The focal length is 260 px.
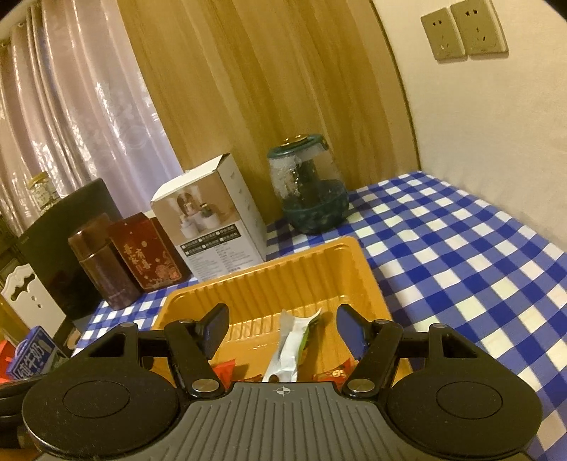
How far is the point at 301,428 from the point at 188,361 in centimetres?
3.8

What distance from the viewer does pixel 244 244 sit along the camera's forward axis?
1.443 feet

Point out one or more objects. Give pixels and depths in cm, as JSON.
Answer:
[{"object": "wooden wall", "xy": [269, 89], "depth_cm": 45.4}]

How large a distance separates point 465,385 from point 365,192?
54.3 centimetres

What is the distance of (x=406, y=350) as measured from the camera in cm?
8.0

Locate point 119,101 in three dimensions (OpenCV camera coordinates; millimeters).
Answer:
(-903, -792, 1096)

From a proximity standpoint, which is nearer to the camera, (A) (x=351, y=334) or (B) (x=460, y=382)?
(B) (x=460, y=382)

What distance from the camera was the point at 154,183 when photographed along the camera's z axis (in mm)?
1342

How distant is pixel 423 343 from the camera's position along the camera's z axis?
0.077m

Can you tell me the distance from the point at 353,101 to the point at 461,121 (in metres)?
0.227

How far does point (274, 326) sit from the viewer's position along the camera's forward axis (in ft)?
1.077

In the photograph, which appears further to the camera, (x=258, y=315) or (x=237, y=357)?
(x=258, y=315)

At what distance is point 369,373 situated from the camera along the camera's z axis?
0.062 metres

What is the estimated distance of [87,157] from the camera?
3.873ft

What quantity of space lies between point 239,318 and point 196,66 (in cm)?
46.8

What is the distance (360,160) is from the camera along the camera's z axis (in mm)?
544

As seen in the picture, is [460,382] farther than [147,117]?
No

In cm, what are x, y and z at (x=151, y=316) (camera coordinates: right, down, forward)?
(-24.5, 13.3, 43.9)
